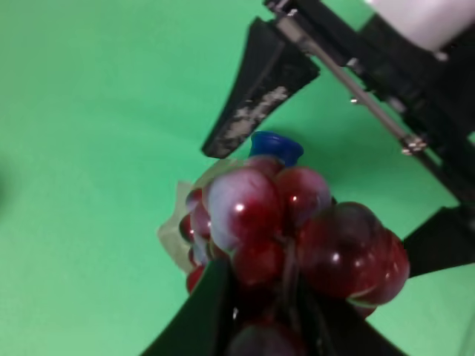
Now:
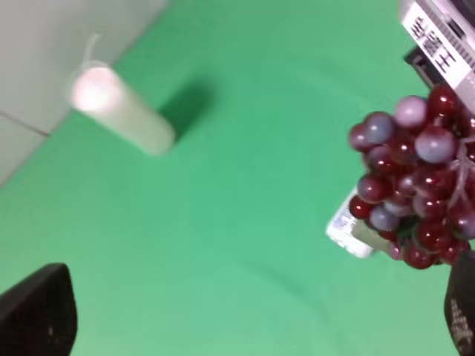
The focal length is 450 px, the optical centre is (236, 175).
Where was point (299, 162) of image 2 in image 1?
[142, 240]
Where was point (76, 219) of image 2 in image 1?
out of view
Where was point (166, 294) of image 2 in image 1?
out of view
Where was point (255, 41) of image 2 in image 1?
[43, 100]
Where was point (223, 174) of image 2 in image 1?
[48, 284]
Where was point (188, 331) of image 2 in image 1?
out of view
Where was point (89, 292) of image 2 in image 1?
out of view
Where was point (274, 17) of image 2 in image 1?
[59, 65]
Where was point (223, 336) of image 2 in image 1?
out of view
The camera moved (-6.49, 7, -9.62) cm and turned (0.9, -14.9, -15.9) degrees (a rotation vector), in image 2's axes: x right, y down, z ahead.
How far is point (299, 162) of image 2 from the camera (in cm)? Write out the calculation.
In image 1: (142, 240)
Lens distortion: small
Corrected for the turn = (142, 240) rotated by (-0.9, 14.9, 15.9) degrees = (244, 234)
Disparity in y = 234 - 162 = 72 px
Pixels from centre = 234 - 175 = 59 px
Depth = (focal length · move down - pixels from centre · move ahead) / disparity = (450 · 7 - 59 · (-9.62)) / 72 = (3150 - (-567.58)) / 72 = 3717.58 / 72 = 51.6 cm
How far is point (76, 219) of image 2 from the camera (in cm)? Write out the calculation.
In image 1: out of view, so can't triangulate
Depth by eye ≈ 55.8 cm
